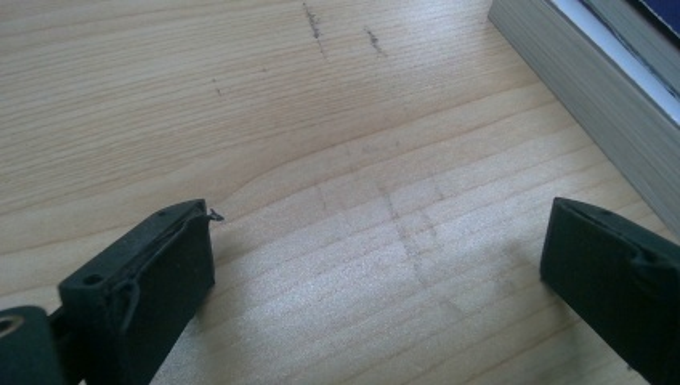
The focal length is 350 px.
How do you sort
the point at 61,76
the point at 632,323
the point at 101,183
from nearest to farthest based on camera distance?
the point at 632,323 → the point at 101,183 → the point at 61,76

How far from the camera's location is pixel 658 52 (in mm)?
97

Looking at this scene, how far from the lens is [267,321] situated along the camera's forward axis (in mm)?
93

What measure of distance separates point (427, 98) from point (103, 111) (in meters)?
0.117

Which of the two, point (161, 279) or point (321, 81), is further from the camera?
point (321, 81)

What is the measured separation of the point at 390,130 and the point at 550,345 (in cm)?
7.7

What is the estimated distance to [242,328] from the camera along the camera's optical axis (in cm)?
9.2

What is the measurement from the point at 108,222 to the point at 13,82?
0.077 meters

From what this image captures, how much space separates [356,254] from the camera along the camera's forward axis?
0.330 feet

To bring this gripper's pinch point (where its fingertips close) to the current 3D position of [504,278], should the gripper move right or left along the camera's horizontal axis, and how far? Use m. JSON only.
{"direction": "right", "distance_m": 0.036}

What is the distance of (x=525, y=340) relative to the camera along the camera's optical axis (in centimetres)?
9.0

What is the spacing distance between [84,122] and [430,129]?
0.122 m

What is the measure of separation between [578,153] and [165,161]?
5.39 inches

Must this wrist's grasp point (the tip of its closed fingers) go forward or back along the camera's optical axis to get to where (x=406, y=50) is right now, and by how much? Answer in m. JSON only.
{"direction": "forward", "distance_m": 0.023}

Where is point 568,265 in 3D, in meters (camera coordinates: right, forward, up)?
(0.052, 0.079, -0.017)

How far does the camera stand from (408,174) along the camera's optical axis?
0.367 feet

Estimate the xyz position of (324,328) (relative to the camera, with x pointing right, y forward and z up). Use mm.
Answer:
(-4, 92, -36)

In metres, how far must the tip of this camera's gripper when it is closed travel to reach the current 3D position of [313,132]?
0.034

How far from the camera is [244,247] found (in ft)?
0.334

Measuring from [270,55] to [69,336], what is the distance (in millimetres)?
113

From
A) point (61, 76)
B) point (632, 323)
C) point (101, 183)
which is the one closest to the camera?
point (632, 323)

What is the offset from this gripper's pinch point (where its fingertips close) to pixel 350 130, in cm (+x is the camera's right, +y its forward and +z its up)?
(-0.6, 0.6, 2.9)

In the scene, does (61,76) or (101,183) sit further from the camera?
(61,76)

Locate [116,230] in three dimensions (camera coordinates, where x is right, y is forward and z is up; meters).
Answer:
(-0.068, 0.105, -0.011)

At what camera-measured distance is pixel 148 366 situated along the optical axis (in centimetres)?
6.4

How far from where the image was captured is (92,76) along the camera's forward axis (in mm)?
132
